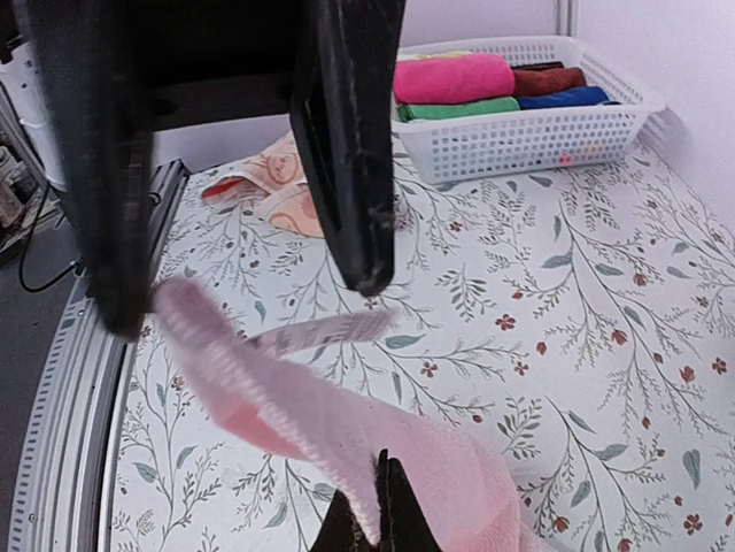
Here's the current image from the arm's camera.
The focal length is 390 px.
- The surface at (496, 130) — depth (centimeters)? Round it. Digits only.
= 37
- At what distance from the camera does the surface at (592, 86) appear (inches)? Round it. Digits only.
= 18
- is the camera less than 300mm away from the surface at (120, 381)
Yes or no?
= no
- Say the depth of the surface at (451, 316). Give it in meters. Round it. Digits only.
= 0.34
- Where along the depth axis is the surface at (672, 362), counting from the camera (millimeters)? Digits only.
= 261
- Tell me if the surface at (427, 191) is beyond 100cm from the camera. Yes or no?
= no
